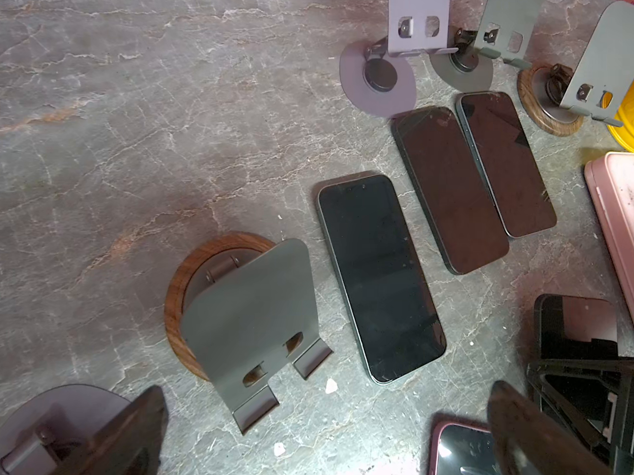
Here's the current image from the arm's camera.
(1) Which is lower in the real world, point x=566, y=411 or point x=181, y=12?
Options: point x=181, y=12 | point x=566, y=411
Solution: point x=181, y=12
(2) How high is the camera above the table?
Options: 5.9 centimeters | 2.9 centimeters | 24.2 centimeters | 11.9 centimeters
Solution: 24.2 centimeters
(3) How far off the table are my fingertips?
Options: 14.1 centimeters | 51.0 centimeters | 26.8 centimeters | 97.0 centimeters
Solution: 14.1 centimeters
